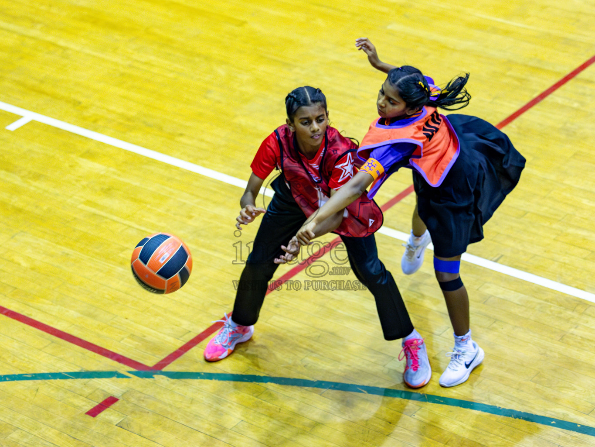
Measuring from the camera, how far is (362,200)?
7656 millimetres

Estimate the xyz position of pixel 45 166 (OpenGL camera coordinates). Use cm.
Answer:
(-214, 48, -1257)

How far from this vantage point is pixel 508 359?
885cm

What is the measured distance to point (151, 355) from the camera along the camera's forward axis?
8993 millimetres

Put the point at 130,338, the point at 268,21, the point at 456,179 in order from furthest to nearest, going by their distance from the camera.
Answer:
1. the point at 268,21
2. the point at 130,338
3. the point at 456,179

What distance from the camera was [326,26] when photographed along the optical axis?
1694 centimetres

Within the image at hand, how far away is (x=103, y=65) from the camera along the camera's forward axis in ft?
51.2

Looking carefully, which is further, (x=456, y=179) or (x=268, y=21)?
(x=268, y=21)

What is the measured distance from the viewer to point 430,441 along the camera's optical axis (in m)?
7.85

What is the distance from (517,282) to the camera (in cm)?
1001

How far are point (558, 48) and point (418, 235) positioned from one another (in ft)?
21.8

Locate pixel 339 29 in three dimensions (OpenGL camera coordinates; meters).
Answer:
(0.48, 2.20, -16.78)

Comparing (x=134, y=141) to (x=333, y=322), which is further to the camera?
(x=134, y=141)

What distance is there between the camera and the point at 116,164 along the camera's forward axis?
41.4ft

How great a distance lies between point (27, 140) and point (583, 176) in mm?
4920

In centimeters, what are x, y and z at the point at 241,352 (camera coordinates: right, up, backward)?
(-34, -79, -909)

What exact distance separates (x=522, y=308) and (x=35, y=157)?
5076mm

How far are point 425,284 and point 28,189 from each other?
3.66 m

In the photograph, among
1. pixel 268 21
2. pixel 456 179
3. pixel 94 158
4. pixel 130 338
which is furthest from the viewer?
pixel 268 21

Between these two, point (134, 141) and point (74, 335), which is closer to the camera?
point (74, 335)

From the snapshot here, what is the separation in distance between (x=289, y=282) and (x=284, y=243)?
1804mm

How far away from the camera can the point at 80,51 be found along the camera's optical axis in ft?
52.9

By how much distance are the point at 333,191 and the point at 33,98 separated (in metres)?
7.52
